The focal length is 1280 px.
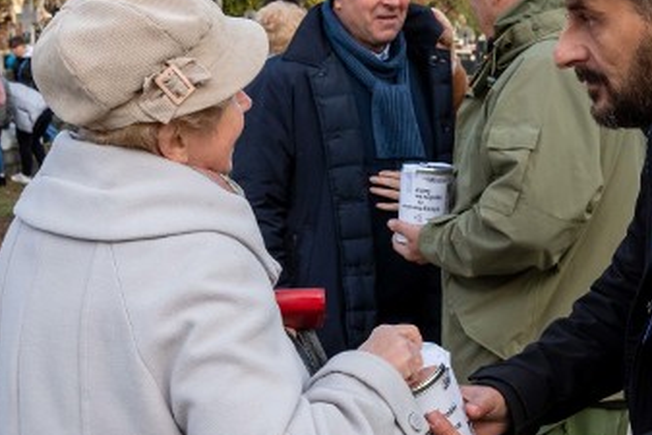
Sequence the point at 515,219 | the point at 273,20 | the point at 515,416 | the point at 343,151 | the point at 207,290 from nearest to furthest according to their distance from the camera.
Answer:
the point at 207,290 < the point at 515,416 < the point at 515,219 < the point at 343,151 < the point at 273,20

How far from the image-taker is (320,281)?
406 cm

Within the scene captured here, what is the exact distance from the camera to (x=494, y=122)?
3.37 meters

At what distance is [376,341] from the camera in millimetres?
2116

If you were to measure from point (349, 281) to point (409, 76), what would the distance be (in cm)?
76

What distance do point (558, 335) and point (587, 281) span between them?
2.81ft

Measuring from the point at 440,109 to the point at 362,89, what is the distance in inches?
12.6

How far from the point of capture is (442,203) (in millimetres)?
3707

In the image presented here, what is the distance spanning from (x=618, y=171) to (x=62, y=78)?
1.96 meters

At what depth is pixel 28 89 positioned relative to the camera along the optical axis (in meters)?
17.4

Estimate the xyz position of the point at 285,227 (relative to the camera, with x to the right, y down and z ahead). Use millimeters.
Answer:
(-129, 31, 4156)

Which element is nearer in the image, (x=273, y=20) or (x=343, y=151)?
(x=343, y=151)

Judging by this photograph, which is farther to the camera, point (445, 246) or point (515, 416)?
point (445, 246)

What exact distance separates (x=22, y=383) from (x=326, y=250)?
215 centimetres

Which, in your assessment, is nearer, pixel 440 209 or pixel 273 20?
pixel 440 209

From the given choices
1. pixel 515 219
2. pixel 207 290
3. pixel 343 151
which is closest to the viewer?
pixel 207 290

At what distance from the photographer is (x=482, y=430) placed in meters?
2.52

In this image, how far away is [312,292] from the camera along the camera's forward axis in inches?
91.3

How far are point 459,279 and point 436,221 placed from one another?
177 mm

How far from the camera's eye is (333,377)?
1996mm

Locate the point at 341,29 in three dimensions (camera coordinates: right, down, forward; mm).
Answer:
(51, -607, 4188)

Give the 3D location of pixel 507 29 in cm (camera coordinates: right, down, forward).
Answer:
(50, -52, 353)

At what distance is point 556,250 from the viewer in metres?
3.33
